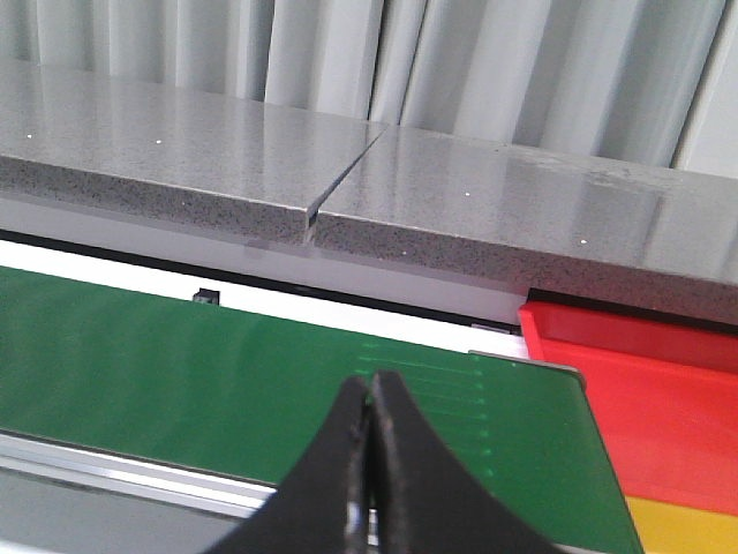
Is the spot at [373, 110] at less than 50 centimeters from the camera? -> no
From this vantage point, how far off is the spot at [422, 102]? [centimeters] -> 112.9 centimeters
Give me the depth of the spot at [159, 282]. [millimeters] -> 571 millimeters
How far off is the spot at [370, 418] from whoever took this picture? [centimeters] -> 9.3 centimeters
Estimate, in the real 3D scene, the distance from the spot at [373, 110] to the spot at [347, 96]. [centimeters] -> 5.9 centimeters
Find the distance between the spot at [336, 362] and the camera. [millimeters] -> 353 millimeters
